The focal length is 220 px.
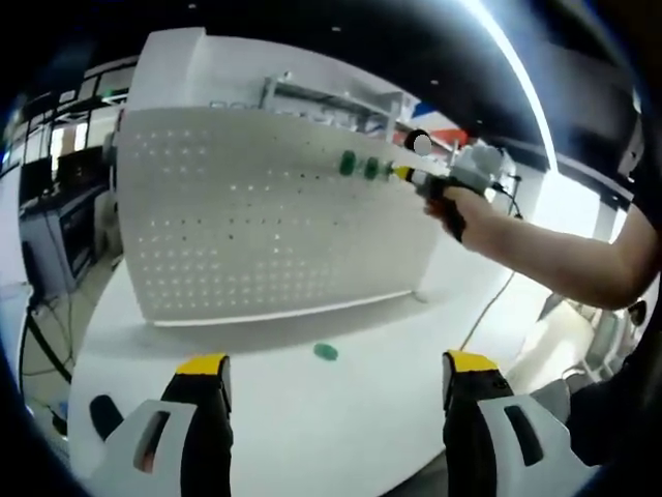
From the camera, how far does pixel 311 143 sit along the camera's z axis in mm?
303

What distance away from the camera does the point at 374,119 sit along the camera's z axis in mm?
2684

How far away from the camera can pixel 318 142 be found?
1.006 feet

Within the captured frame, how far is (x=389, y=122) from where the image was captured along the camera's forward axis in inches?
92.44

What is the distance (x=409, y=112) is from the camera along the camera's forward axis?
248.9cm

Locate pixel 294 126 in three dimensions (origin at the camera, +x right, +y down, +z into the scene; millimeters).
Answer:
(-58, -183, 278)

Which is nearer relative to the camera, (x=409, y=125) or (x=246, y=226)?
(x=246, y=226)

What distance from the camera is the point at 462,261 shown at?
1.012 metres

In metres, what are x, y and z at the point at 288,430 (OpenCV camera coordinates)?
(-0.063, 0.239, 0.223)

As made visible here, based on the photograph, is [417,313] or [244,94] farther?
[244,94]

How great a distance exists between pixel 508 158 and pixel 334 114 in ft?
7.048

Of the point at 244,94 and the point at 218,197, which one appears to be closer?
the point at 218,197

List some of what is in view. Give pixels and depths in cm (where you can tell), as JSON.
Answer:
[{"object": "thin cable", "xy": [486, 310]}, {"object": "white pegboard mounting plate", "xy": [259, 228], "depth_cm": 32.9}, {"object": "white table", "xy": [310, 424], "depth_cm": 24.0}, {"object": "loose green hook", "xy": [326, 352], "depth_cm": 36.6}]

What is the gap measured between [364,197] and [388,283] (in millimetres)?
254

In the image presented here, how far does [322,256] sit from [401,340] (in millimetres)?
249

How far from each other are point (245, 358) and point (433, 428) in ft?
1.095

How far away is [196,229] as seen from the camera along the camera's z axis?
279 millimetres

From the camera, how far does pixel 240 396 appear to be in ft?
0.828
